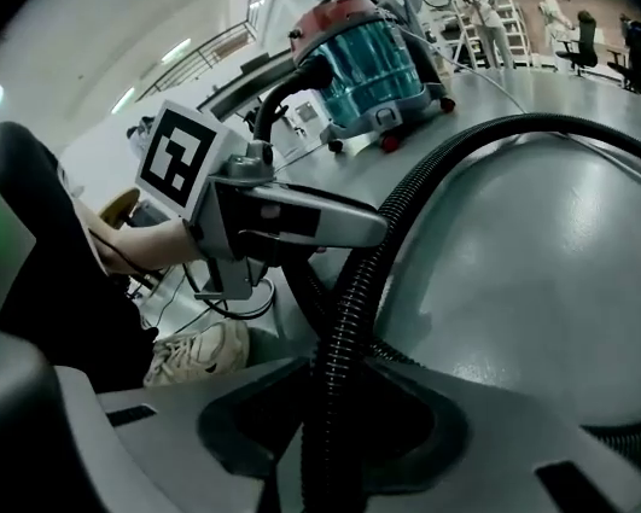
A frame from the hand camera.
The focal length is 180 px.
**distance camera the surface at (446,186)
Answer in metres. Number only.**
0.247

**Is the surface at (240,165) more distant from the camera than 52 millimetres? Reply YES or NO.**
YES.

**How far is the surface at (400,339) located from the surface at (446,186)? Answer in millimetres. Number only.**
248

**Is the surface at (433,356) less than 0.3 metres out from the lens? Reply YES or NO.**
YES.

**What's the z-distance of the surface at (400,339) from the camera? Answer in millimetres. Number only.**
156

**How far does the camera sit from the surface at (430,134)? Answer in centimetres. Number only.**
38.7

